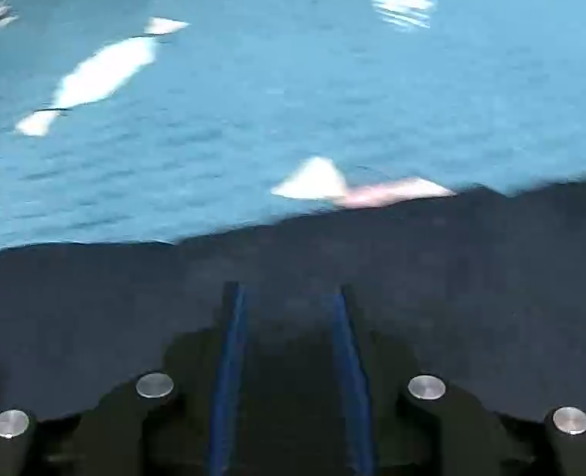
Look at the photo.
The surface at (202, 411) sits 8.0 cm from the camera.
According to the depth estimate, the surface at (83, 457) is 6.4 cm from the camera.
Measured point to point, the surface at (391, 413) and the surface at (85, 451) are 5.2 cm apart.
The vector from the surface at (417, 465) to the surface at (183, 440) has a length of 3.8 cm.
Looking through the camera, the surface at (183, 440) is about 7.4 cm away.
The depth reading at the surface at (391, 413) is 8.0 cm.
